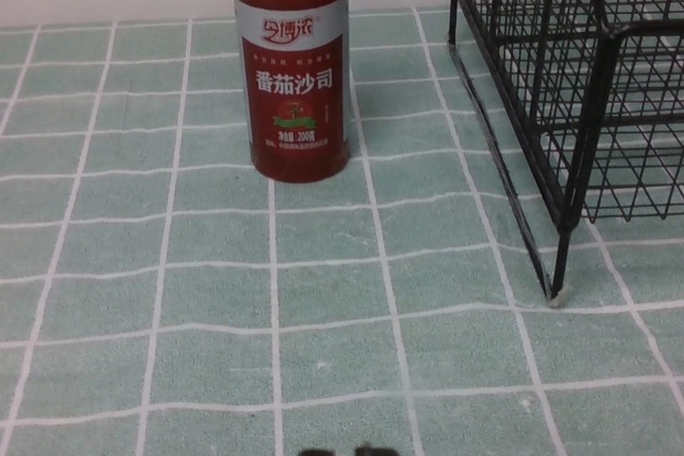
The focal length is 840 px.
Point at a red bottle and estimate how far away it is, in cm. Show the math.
Location: (291, 84)
Edge pixels: (243, 68), (349, 66)
Span in pixels = sqrt((349 - 243)^2 + (68 - 66)^2) = 106 px
Actual span: about 4.8 cm
Distance from the camera = focal length * actual span / span in pixels = 840 * 4.8 / 106 = 38.0 cm
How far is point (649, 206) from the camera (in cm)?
38.7
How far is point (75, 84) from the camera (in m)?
0.49
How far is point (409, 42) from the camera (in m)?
0.52
